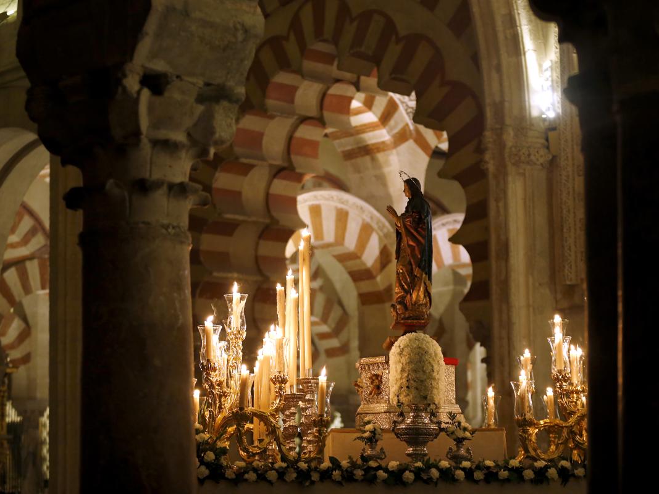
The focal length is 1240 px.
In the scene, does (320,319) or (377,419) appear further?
(320,319)

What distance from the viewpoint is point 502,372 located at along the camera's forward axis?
882cm

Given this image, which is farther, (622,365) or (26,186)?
(26,186)

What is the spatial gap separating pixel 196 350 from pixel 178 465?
5.92 meters

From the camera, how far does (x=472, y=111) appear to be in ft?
30.8

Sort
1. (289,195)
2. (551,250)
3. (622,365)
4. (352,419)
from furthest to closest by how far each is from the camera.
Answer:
1. (352,419)
2. (289,195)
3. (551,250)
4. (622,365)

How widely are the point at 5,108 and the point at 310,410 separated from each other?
3963 millimetres

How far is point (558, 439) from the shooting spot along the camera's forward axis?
7.09 metres

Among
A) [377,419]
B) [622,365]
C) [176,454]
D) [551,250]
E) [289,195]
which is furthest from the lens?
[289,195]

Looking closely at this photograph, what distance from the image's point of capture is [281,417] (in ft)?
23.2

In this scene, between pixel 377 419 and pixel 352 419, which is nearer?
pixel 377 419

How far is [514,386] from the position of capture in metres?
7.66

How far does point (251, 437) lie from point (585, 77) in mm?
6860

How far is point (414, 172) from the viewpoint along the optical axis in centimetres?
1328

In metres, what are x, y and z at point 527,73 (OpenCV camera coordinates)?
(1.44, -1.27, 9.02)

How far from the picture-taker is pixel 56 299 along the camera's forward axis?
8286mm

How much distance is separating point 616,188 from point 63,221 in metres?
5.56

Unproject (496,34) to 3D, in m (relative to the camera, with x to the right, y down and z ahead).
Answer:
(1.23, -1.56, 9.10)

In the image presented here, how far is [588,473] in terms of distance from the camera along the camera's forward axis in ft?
11.2

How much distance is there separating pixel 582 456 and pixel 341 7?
493 centimetres

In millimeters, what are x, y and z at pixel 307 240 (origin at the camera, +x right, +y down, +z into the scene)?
(-129, -39, 7410)

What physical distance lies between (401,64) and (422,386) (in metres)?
3.68

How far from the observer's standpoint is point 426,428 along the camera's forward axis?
265 inches
